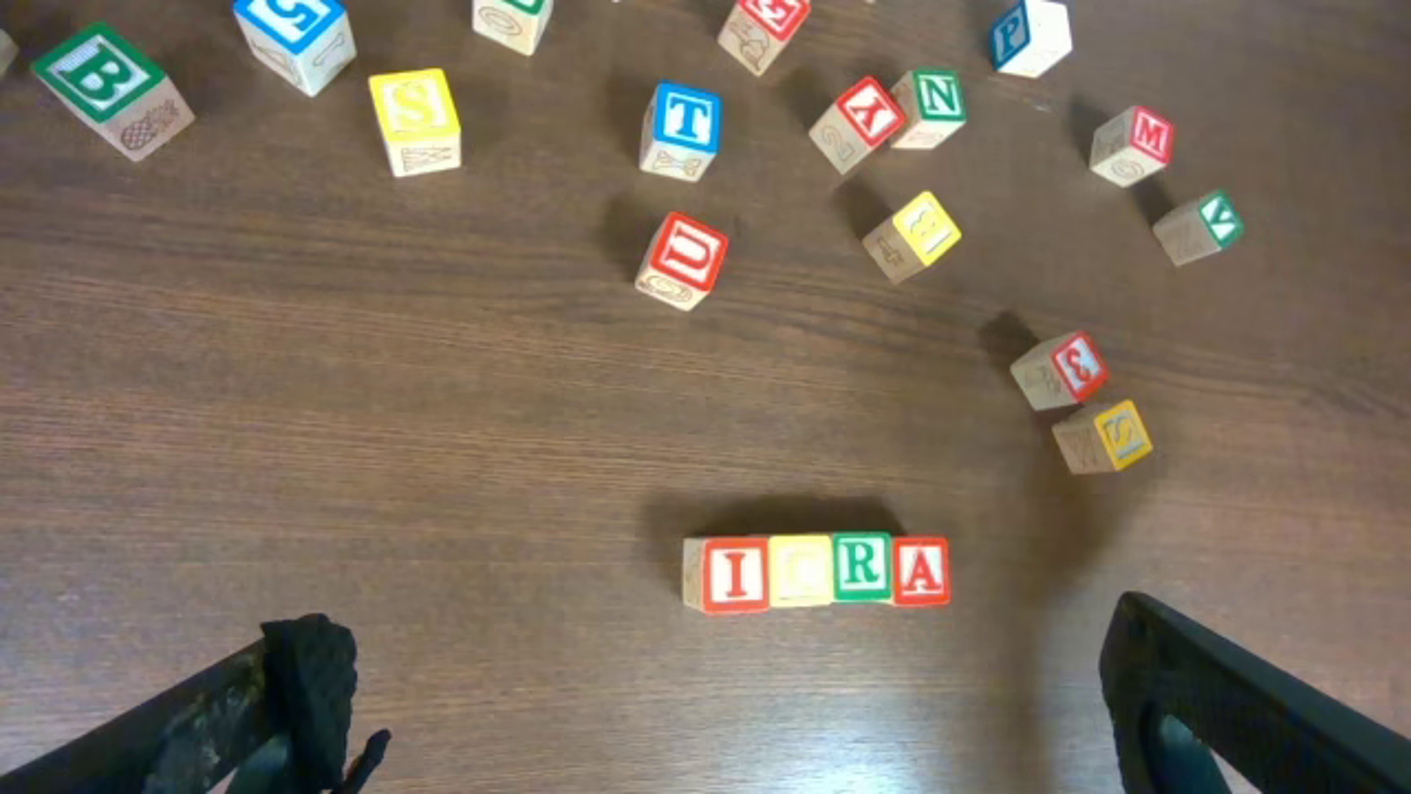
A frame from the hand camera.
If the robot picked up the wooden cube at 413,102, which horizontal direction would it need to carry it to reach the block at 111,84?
left
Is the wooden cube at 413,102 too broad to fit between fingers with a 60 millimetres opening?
No.
